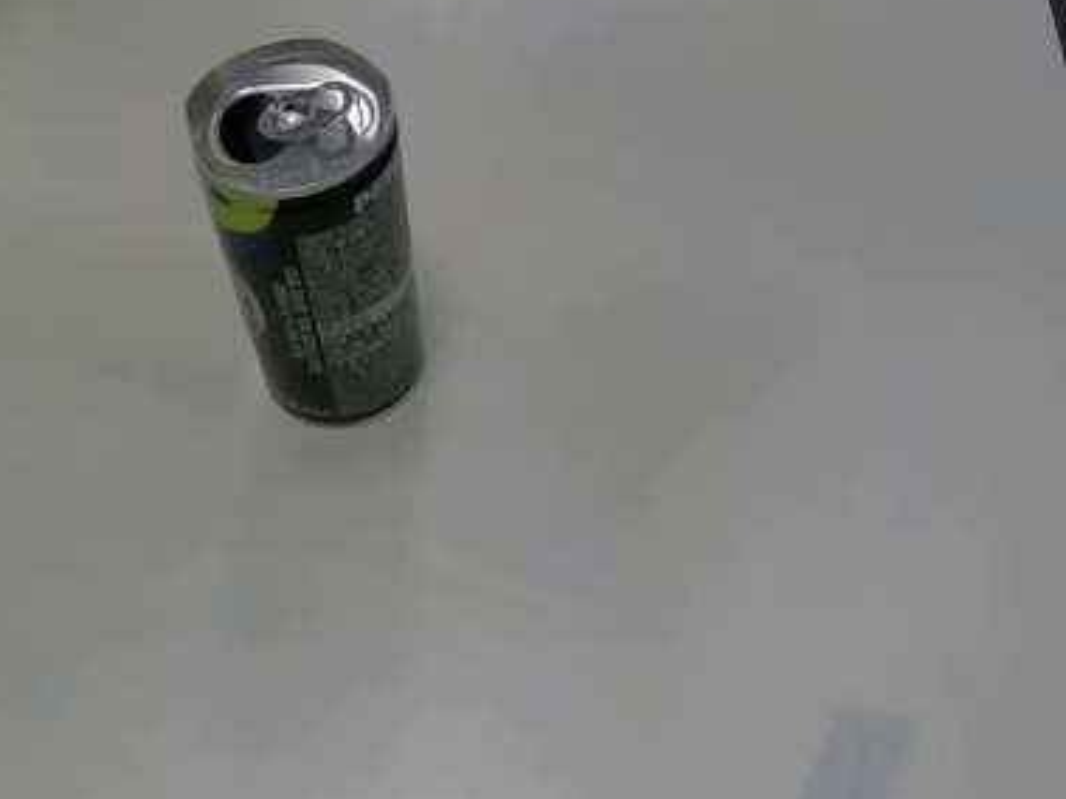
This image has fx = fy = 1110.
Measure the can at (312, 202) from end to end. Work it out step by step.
Actual span ≈ 11.0 cm
Opposite edges: (273, 43), (366, 415)
Span in the image = √((366 - 273)² + (415 - 43)²) = 383 px
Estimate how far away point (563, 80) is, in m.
0.410
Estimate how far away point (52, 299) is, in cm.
38.8
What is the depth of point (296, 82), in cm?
27.4
